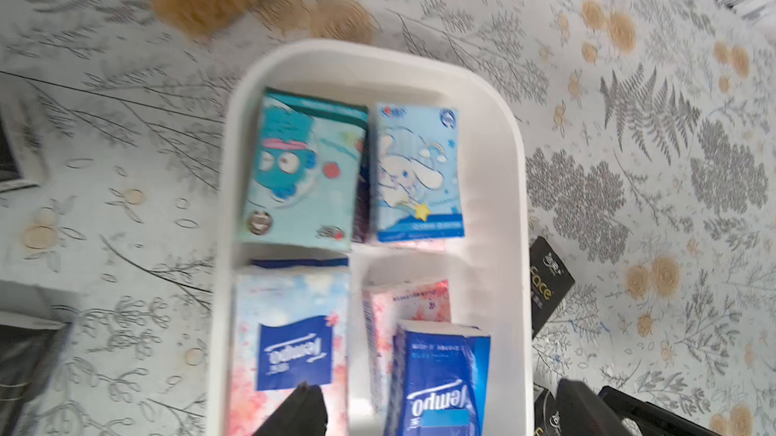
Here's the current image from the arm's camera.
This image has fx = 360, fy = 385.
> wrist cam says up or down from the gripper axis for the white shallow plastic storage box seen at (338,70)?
Up.
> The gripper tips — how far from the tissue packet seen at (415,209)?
Roughly 10.9 centimeters.
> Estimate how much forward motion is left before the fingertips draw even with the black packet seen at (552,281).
Roughly 15.8 centimeters.
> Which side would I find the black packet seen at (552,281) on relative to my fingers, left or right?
Right.
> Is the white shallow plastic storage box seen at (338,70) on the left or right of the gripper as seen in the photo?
Left.
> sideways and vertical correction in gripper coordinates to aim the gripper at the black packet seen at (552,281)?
Right 9.2 centimeters / down 9.2 centimeters.
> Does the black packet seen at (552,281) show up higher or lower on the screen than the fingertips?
Higher.
